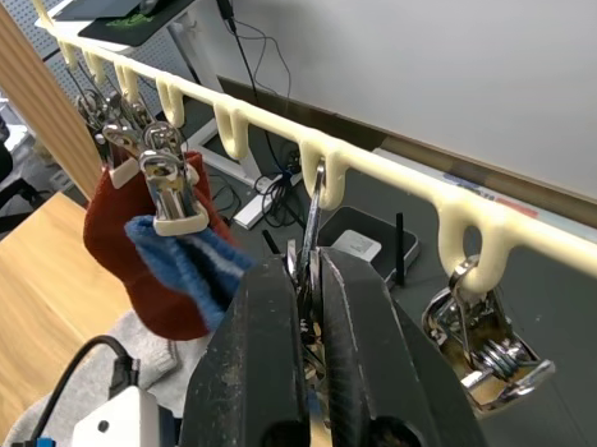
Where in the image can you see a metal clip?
(313, 217)

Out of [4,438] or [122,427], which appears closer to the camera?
[122,427]

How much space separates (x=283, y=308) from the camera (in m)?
0.075

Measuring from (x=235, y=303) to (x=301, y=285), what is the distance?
2.3 cm

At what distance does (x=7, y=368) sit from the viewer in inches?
17.65

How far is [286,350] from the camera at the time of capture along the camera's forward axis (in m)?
0.068

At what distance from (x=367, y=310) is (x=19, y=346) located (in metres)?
0.490

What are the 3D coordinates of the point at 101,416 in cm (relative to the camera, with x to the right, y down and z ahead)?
(-9.3, 9.1, 22.9)

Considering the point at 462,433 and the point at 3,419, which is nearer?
the point at 462,433

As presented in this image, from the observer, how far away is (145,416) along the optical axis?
0.220 meters

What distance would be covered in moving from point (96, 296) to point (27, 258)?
0.452ft

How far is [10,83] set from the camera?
38.3cm

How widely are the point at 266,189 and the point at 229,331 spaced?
1.415 meters

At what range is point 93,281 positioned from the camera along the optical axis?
0.496 meters

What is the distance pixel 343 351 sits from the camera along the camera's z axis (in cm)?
7.3

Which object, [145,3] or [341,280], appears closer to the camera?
[341,280]

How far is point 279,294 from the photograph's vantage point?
0.078 m

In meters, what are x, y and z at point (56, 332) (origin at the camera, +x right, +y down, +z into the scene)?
(-0.232, 0.105, 0.462)
